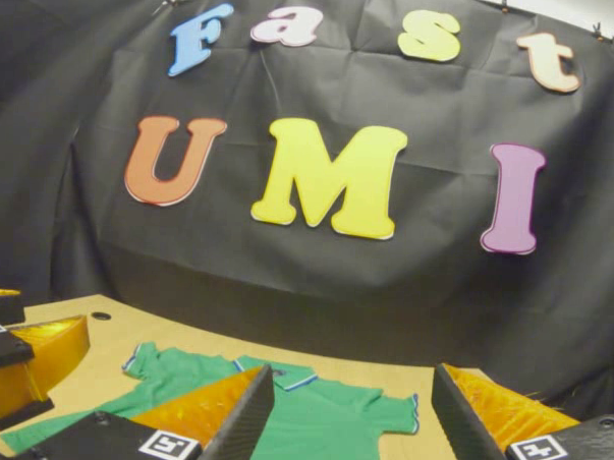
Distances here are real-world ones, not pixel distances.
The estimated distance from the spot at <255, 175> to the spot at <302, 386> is 22.7 inches.
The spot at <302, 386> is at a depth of 23.0 inches.
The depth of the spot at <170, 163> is 34.2 inches.
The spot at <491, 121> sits 29.4 inches from the camera.
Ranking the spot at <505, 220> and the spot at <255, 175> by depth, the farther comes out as the spot at <255, 175>.
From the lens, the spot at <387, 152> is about 30.4 inches away.
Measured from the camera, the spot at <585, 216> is 25.2 inches away.
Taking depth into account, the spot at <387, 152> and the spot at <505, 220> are 13.8 inches apart.
